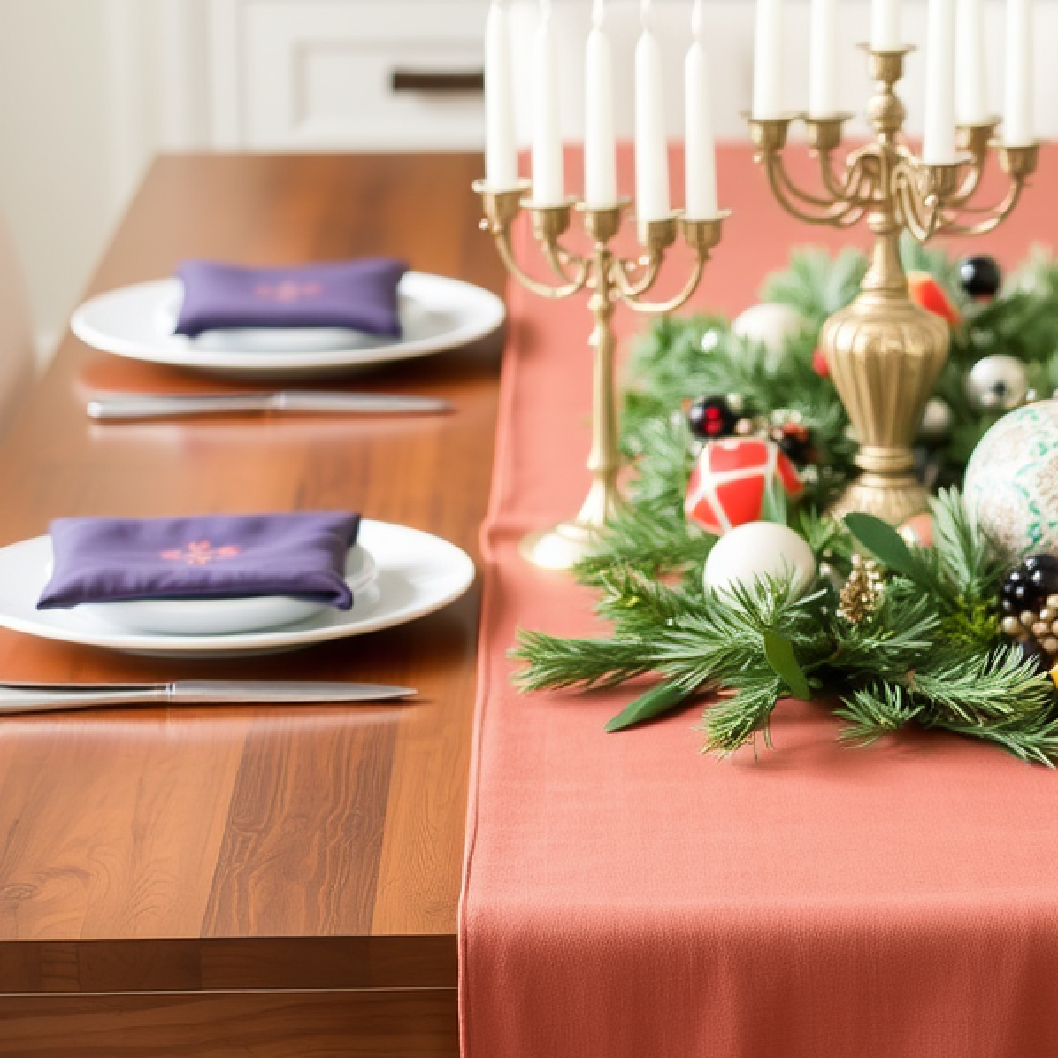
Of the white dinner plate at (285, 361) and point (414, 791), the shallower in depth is point (414, 791).
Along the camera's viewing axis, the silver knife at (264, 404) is 2.71 m out.
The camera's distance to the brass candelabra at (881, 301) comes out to 2.37 m.
